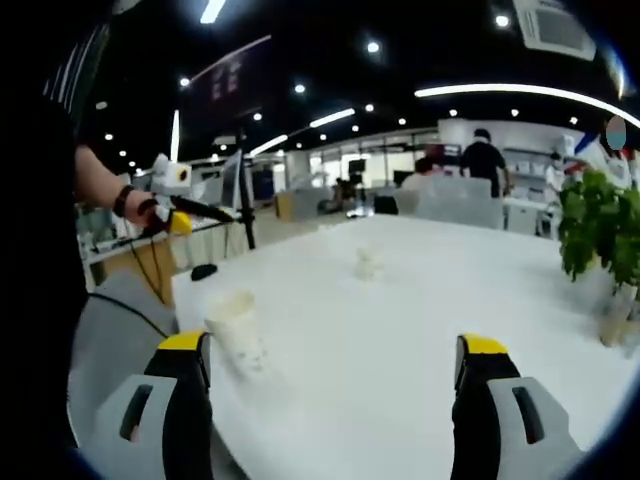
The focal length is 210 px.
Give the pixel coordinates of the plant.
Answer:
[600,235]

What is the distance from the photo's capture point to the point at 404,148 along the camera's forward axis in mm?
5121

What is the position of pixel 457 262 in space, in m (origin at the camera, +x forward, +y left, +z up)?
(0.538, -0.369, -0.055)

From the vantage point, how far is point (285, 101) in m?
3.52

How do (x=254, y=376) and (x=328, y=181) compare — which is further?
(x=328, y=181)

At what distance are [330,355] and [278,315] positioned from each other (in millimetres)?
147

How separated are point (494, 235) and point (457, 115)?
4730 millimetres

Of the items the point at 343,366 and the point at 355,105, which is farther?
the point at 355,105

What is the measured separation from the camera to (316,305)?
1.344ft

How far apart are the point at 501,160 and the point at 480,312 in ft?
7.46

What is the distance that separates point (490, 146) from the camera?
64.16 inches

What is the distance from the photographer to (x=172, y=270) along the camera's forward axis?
160.4 centimetres

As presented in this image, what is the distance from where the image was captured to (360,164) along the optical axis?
4.67 metres

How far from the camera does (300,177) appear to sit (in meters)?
5.48

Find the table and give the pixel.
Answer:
[400,330]

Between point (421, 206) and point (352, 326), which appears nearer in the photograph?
point (352, 326)

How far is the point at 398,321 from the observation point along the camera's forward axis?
1.102 feet

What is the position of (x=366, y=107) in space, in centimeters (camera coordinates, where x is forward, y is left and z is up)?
(393.1, -79.0, 299.5)

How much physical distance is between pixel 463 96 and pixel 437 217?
4.09 m
